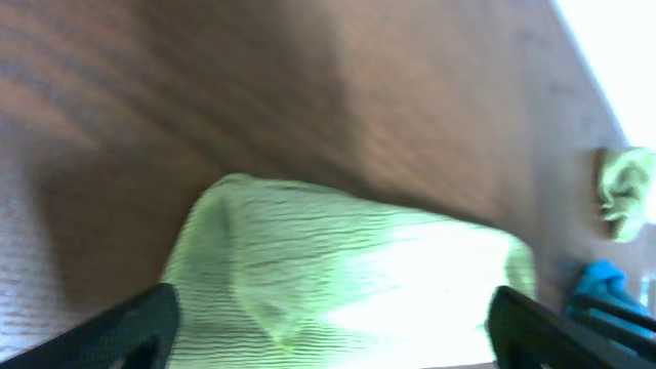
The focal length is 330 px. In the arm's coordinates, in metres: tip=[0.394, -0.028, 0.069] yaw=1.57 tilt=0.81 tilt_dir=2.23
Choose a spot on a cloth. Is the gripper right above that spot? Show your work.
Cloth: at (338, 268)
Where the gripper would land: (230, 260)
Offset right in the picture ≈ 0.052 m
Offset up in the picture ≈ -0.008 m
Picture right, in the arm's axes = (cos(yaw), sin(yaw)) = (cos(1.57), sin(1.57)) = (0.001, 1.000)
Picture up, in the arm's axes = (-sin(yaw), cos(yaw)) = (-1.000, 0.001)
Move = offset right · picture right + offset up · picture up = 0.052 · (0.001, 1.000) + (-0.008) · (-1.000, 0.001) = (0.008, 0.052) m
New position = tip + move = (0.394, -0.028) + (0.008, 0.052) = (0.402, 0.024) m
Length of the move = √(0.008² + 0.052²) = 0.053 m
Lined up (within 0.02 m)? 0.053 ≥ 0.02, so no
